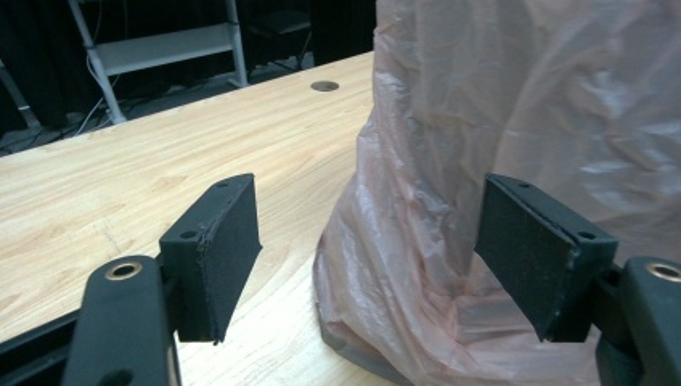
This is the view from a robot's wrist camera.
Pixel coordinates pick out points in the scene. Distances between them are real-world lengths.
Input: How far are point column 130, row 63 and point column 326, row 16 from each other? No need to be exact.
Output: A straight line from point column 130, row 63 to point column 326, row 16 would be 1.0 m long.
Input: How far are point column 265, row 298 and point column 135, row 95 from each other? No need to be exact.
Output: A straight line from point column 265, row 298 to point column 135, row 95 would be 2.1 m long.
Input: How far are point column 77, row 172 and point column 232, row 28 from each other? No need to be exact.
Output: A straight line from point column 77, row 172 to point column 232, row 28 would be 1.9 m long.
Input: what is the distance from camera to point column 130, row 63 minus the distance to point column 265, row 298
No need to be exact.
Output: Point column 130, row 63 sits deeper in the scene than point column 265, row 298, by 1.5 m.
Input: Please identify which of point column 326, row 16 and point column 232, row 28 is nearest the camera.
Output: Of point column 326, row 16 and point column 232, row 28, the one in front from the camera's view is point column 326, row 16.
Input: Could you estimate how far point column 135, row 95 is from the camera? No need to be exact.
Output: Point column 135, row 95 is at a depth of 1.9 m.
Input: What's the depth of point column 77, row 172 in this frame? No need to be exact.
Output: The estimated depth of point column 77, row 172 from the camera is 0.4 m.
